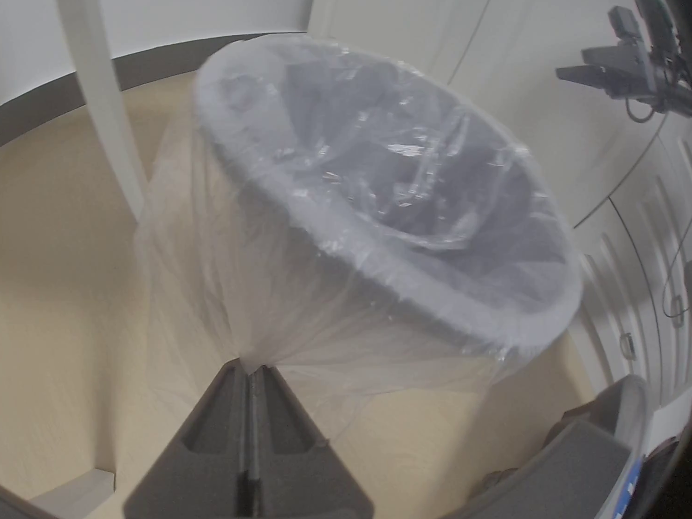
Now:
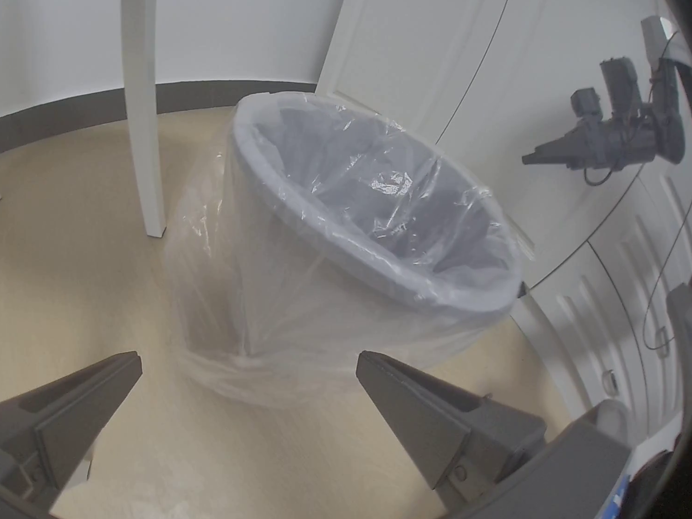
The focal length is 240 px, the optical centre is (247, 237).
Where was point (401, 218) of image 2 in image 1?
[426, 182]
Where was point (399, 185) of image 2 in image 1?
[423, 145]
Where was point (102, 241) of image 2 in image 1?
[91, 237]
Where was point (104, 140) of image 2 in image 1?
[82, 125]
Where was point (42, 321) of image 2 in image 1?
[44, 334]
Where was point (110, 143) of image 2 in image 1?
[89, 127]
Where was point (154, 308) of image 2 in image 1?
[155, 304]
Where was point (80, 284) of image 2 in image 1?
[76, 289]
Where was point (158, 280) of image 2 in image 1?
[156, 273]
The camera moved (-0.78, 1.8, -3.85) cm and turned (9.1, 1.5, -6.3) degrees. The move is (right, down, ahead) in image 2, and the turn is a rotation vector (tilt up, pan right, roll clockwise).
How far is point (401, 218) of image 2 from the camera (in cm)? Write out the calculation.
In image 1: (426, 182)
Lens distortion: too large to triangulate
Estimated depth ≈ 22.3 cm
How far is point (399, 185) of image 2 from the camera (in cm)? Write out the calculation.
In image 1: (423, 145)
Lens distortion: too large to triangulate
Estimated depth ≈ 22.3 cm
